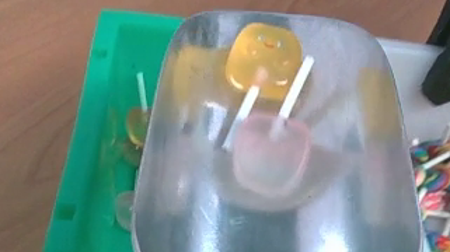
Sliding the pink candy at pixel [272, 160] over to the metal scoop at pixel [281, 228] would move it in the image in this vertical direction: down.
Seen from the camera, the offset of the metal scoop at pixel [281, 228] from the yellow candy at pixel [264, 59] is 0.4 centimeters right, 4.6 centimeters down and 2.0 centimeters back.
